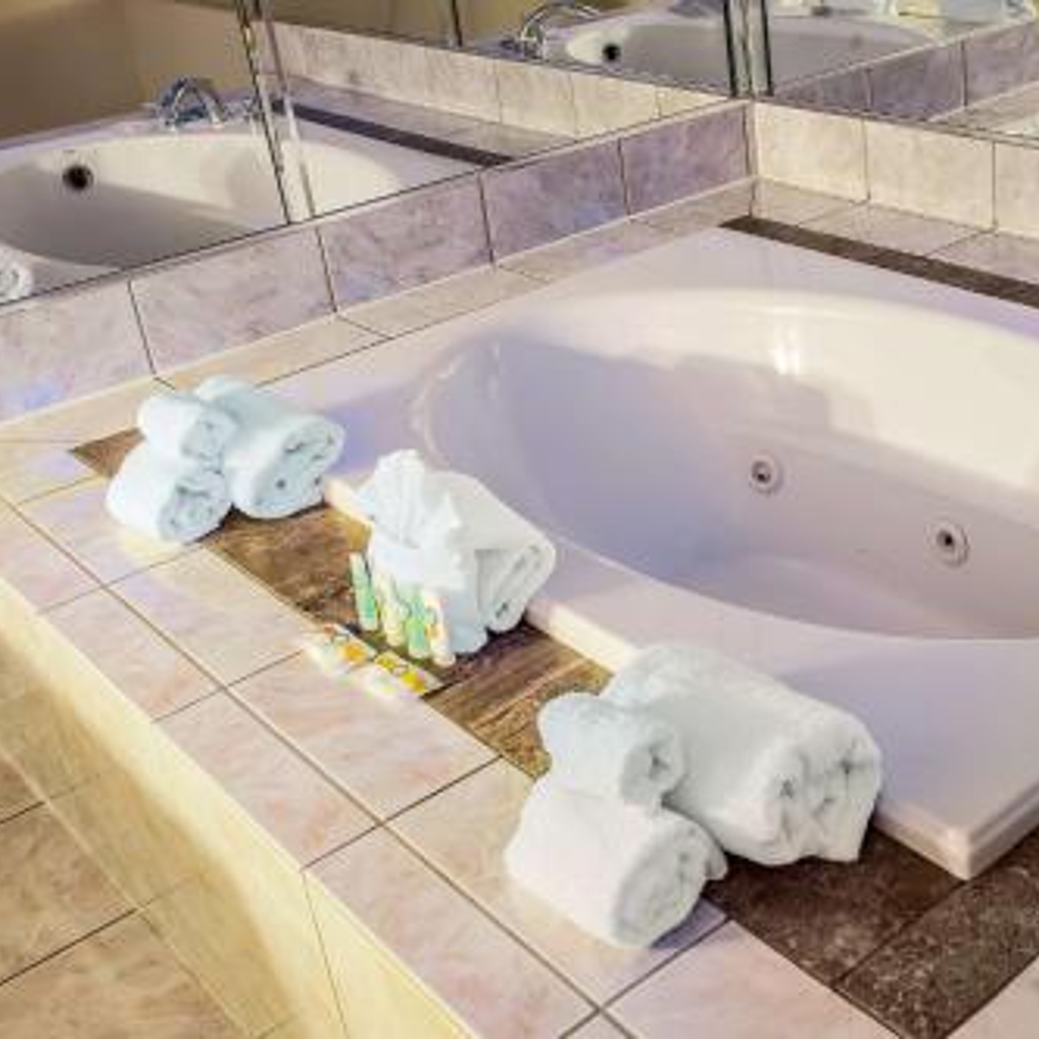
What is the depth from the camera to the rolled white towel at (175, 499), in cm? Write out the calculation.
Edges: (113, 475), (224, 517)
Physical span across the view ≈ 14.5 cm
Span in pixels = sqrt((224 - 113)^2 + (517 - 475)^2) = 119 px
Focal length ≈ 1670 px
Distance from the camera = focal length * physical span / span in pixels = 1670 * 14.5 / 119 = 203.5 cm
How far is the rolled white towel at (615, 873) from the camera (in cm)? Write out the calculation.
Edges: (519, 813), (697, 902)
Physical span across the view ≈ 15.7 cm
Span in pixels = sqrt((697 - 519)^2 + (902 - 813)^2) = 199 px
Distance from the camera = focal length * physical span / span in pixels = 1670 * 15.7 / 199 = 131.8 cm
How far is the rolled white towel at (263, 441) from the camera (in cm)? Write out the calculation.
Edges: (195, 388), (322, 502)
Physical span across the view ≈ 20.9 cm
Span in pixels = sqrt((322 - 195)^2 + (502 - 388)^2) = 171 px
Distance from the camera = focal length * physical span / span in pixels = 1670 * 20.9 / 171 = 204.1 cm
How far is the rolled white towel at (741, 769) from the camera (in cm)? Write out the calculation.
Edges: (601, 691), (873, 815)
Physical span across the view ≈ 24.3 cm
Span in pixels = sqrt((873 - 601)^2 + (815 - 691)^2) = 299 px
Distance from the camera = focal length * physical span / span in pixels = 1670 * 24.3 / 299 = 135.7 cm
